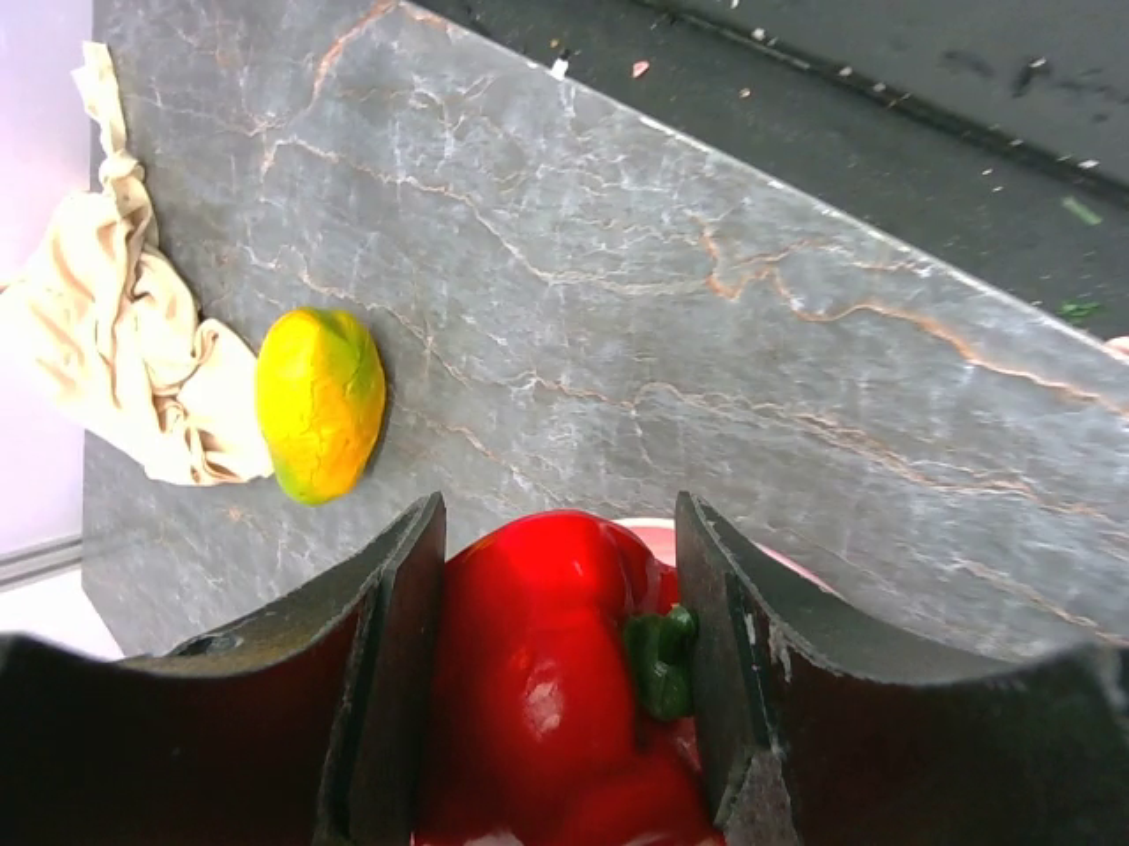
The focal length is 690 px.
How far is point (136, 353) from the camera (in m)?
0.497
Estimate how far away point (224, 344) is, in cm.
46.0
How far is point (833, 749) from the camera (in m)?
0.058
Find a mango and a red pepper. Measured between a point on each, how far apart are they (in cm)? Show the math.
Mango: at (320, 371), depth ~ 32.5 cm
Red pepper: at (558, 656), depth ~ 10.6 cm
Difference across the image ~ 13.3 cm
Depth difference = 32.5 - 10.6 = 21.9 cm
Total distance = sqrt(difference across the image**2 + depth difference**2) = sqrt(13.3**2 + 21.9**2) = 25.6 cm
